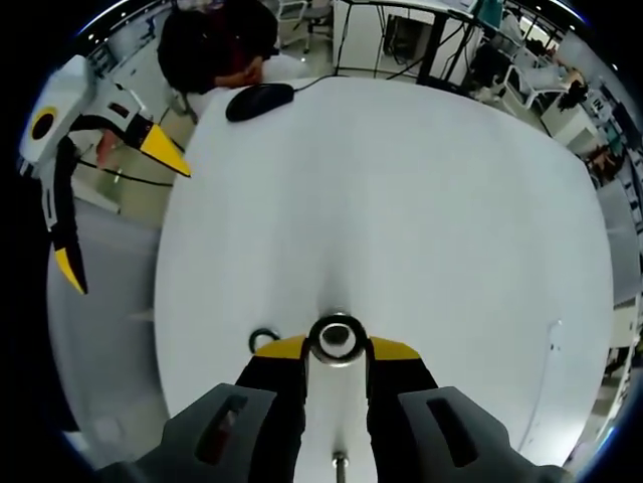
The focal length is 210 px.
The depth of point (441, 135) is 24.9 cm.
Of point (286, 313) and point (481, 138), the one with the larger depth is point (481, 138).
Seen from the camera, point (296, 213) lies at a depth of 21.9 cm.
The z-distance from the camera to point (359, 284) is 19.9 cm.
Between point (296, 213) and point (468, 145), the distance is 27.4 cm.
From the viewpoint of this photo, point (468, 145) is 24.6 cm away.
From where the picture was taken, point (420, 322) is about 18.7 cm away.
